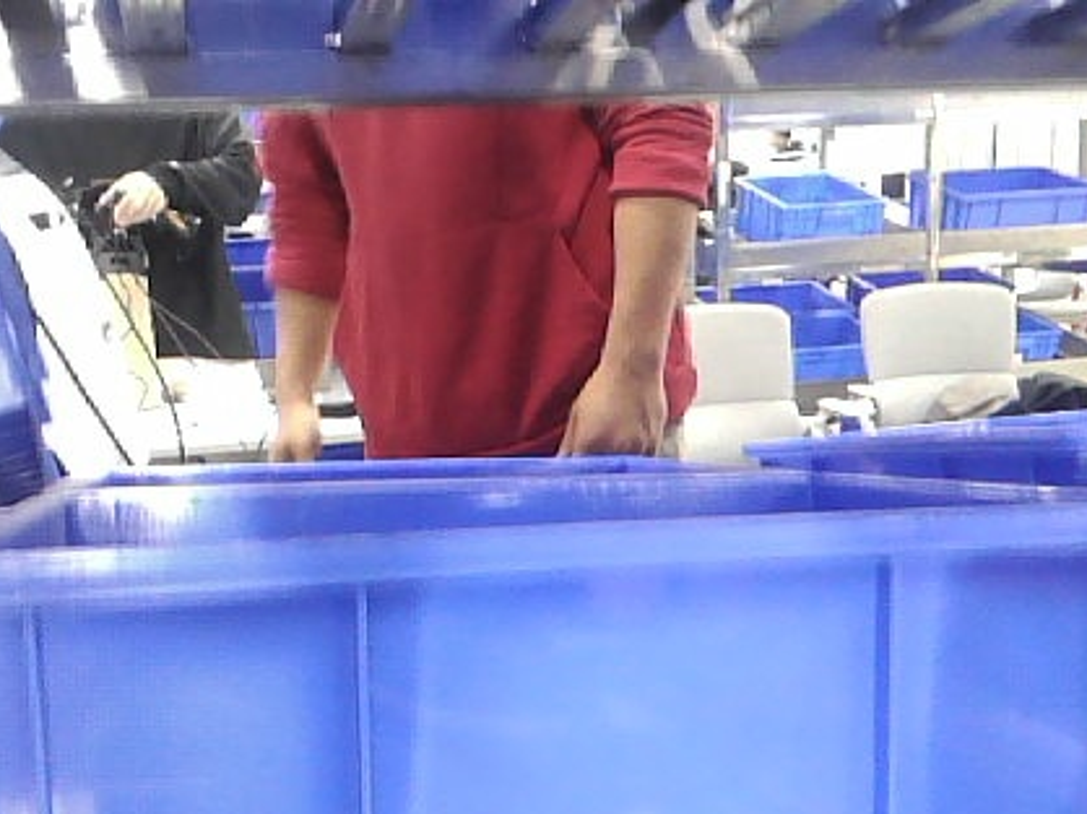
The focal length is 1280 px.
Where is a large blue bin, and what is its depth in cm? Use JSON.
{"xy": [856, 695], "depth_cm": 49.3}
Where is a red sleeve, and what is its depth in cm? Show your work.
Pixel: (661, 144)
Opposite edges: (612, 154), (711, 154)
Span in the image = 711 − 612 = 99 px
Actual span ≈ 9.3 cm
Distance from the camera = focal length × actual span ÷ span in the image = 1280 × 9.3 ÷ 99 = 120.2 cm
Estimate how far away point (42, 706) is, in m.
0.416
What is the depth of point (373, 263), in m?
1.362
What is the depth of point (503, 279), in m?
1.310
